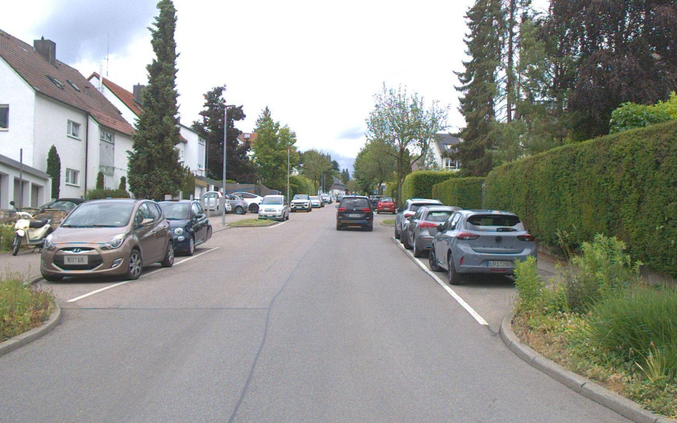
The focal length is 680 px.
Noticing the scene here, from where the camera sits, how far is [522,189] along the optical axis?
67.7 ft

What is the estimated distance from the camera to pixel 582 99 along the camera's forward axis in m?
33.1

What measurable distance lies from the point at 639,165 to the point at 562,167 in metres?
4.28

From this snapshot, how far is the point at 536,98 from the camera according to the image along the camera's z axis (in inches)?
1647

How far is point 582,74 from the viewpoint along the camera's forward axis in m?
33.4

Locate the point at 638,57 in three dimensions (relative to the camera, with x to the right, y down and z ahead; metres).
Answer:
(16.25, -7.95, 36.55)

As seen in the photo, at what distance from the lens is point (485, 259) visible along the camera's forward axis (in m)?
13.0

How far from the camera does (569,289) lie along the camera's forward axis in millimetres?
8668

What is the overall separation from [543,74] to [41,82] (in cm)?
2768

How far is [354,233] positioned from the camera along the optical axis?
2942cm

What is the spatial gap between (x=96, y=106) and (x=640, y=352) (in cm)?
4473

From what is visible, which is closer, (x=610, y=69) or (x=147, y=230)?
(x=147, y=230)

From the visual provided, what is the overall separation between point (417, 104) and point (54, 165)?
67.1ft

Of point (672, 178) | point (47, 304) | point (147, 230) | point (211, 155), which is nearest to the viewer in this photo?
point (47, 304)

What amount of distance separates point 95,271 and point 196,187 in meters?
34.3

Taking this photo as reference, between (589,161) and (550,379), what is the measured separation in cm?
942

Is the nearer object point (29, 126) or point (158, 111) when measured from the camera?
point (29, 126)

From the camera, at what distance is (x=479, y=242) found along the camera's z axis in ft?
43.1

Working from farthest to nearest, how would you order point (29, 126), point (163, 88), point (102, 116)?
point (102, 116) > point (163, 88) > point (29, 126)

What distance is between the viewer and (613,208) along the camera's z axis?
13.5 meters

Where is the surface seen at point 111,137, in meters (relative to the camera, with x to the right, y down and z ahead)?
(-14.91, -4.62, 45.14)

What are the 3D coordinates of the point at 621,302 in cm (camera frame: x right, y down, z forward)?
(270, 83, 643)

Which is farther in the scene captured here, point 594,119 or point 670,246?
point 594,119
